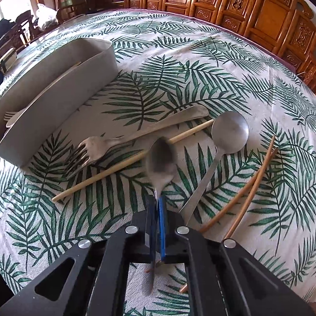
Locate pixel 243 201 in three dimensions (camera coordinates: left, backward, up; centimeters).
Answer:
(-8.7, -12.9, -4.2)

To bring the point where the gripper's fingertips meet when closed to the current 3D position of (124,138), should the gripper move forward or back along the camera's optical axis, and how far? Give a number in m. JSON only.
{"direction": "forward", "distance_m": 0.025}

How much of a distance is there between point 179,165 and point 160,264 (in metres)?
0.095

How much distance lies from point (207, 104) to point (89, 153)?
14.9 cm

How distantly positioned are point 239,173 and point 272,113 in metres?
0.140

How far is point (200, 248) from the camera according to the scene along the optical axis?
0.205 ft

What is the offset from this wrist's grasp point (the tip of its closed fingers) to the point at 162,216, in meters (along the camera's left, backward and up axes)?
(-0.004, 0.036, 0.004)

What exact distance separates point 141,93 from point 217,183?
14.1cm

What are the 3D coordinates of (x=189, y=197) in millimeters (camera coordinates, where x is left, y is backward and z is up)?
(-29, -131, -36)

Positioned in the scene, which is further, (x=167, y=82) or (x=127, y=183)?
(x=167, y=82)

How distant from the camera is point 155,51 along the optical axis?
0.754ft

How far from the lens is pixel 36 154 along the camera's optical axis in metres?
0.143

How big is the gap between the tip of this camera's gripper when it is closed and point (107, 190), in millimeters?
48

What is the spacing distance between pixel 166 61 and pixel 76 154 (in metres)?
0.201

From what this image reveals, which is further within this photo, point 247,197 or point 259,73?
point 259,73

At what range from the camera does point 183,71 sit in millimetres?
201

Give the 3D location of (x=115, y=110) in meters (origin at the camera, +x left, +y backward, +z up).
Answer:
(0.051, -0.168, 0.057)

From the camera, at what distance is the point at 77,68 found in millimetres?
128

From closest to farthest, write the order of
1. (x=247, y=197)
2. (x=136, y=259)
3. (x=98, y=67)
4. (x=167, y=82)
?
(x=136, y=259) < (x=247, y=197) < (x=98, y=67) < (x=167, y=82)

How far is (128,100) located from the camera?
17.4 centimetres

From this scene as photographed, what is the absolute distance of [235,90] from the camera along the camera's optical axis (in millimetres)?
193

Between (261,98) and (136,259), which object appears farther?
(261,98)

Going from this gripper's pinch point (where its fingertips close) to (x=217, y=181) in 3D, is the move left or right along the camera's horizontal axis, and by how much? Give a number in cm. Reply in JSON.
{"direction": "right", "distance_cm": 5.9}

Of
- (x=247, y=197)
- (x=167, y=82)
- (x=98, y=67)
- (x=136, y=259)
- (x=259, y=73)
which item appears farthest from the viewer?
(x=259, y=73)

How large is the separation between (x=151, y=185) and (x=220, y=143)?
0.084 m

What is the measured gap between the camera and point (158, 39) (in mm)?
257

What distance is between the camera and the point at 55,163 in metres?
0.140
